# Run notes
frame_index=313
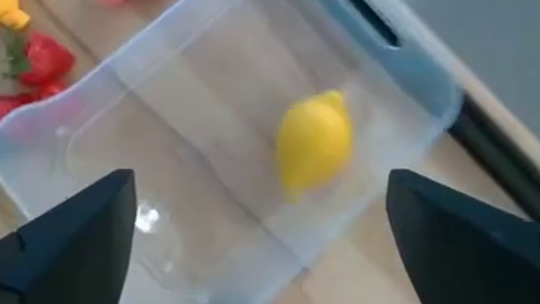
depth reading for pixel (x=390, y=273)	31.1 cm.
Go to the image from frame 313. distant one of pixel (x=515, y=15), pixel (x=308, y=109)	Pixel (x=515, y=15).
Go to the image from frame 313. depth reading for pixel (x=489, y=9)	120.0 cm.
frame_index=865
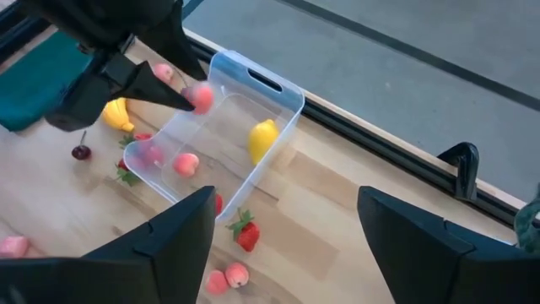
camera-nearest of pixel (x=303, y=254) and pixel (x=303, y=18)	Pixel (x=303, y=254).
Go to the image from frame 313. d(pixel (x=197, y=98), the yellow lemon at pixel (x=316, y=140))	8.1 cm.
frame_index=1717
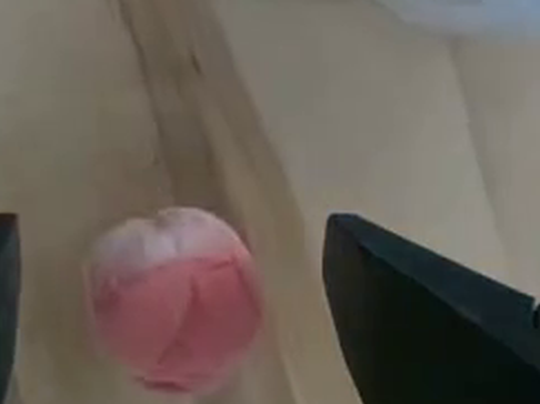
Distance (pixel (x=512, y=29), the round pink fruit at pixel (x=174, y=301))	7.9 cm.
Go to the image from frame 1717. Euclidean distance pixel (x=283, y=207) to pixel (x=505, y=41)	5.1 cm.
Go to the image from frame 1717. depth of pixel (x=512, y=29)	13.7 cm.
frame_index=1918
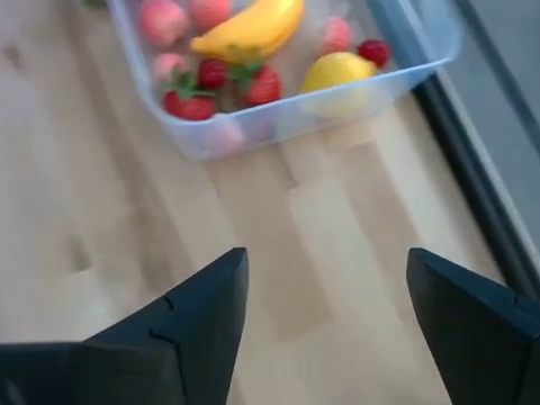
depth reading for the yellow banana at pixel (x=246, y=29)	25.7 cm.
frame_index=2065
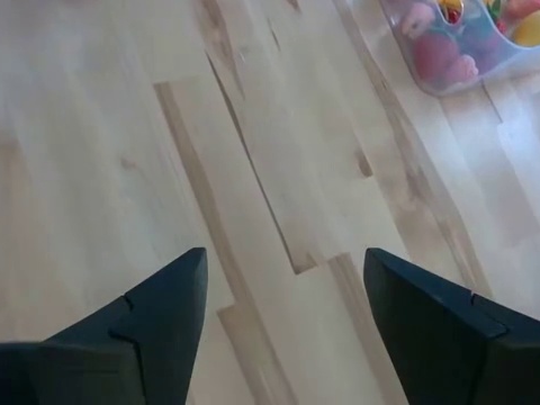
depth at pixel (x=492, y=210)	30.2 cm.
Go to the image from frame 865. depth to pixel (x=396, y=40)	148.0 cm.
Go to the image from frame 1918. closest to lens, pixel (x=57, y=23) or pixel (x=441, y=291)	Pixel (x=441, y=291).
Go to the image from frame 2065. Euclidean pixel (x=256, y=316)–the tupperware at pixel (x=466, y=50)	23.4 cm.
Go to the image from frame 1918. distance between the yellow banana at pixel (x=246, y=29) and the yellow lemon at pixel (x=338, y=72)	7.1 cm.
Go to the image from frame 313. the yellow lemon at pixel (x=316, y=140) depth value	26.6 cm.
